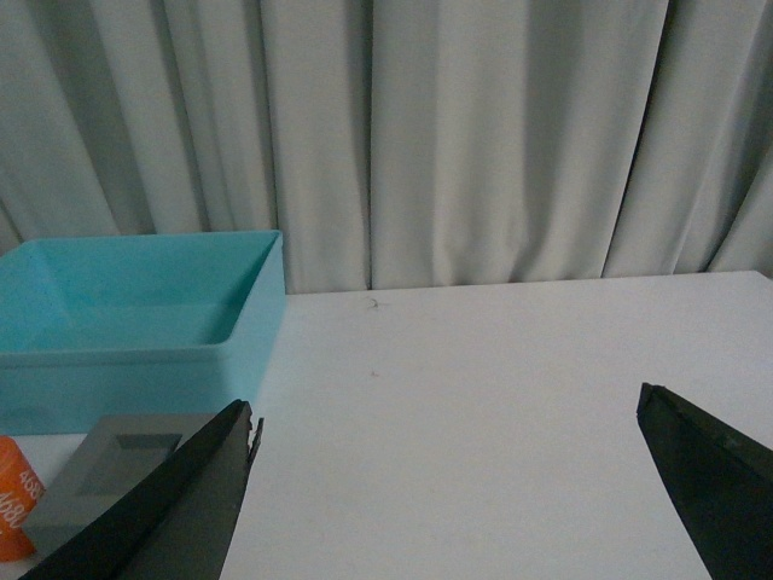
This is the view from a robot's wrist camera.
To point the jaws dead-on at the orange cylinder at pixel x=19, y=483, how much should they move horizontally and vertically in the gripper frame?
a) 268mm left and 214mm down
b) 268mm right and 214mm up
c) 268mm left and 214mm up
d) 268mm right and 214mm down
a) 268mm left and 214mm down
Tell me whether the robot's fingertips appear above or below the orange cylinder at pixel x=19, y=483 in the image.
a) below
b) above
b) above
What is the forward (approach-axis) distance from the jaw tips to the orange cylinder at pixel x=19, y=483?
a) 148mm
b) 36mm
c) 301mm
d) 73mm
a) 148mm
